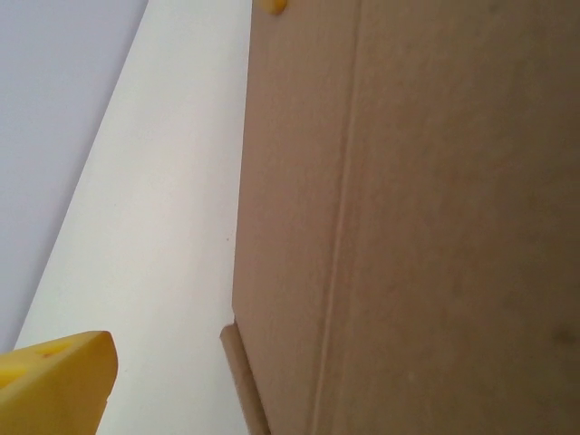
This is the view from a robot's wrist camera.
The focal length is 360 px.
What's the range from the camera to point (159, 212)? [metres] Answer: 0.386 metres
Which one is deeper in the image, point (173, 317) or point (62, 204)? Answer: point (62, 204)
Give the depth of point (234, 143) relative to the camera. [metres] Answer: 0.359 metres
From this vantage point, how far off is point (235, 166)? [metres] Answer: 0.349 metres
How far does point (22, 80) lie from the point of view of this shot? [metres] Answer: 0.417 metres
